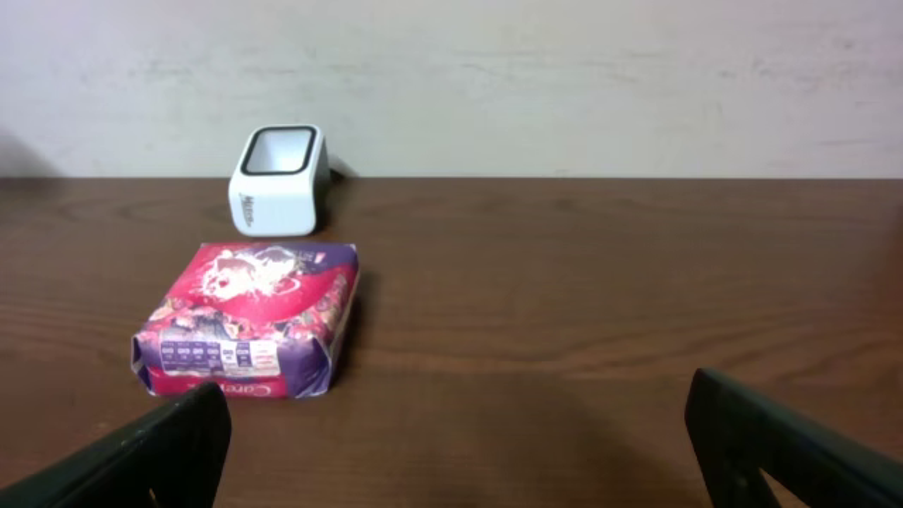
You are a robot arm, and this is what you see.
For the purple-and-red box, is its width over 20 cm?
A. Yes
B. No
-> B. No
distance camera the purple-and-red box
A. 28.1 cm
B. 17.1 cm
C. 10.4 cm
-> A. 28.1 cm
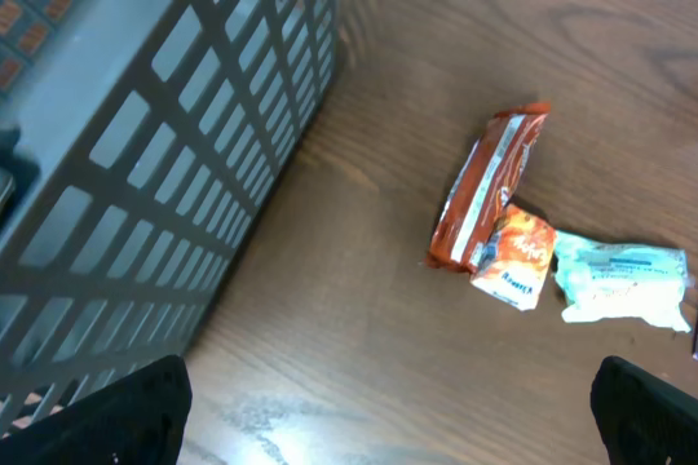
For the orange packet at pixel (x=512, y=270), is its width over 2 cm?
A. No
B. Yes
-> B. Yes
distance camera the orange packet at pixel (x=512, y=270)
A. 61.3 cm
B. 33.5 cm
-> B. 33.5 cm
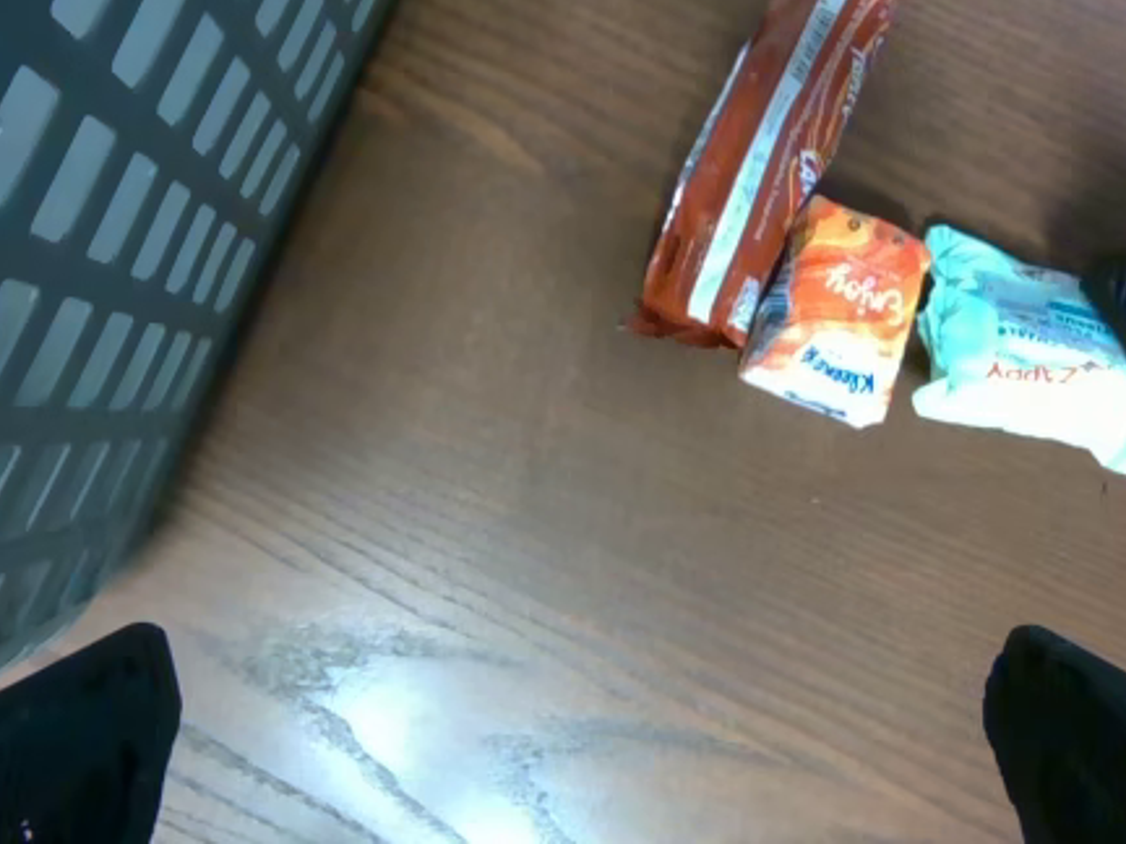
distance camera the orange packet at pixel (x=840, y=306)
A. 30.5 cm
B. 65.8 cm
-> A. 30.5 cm
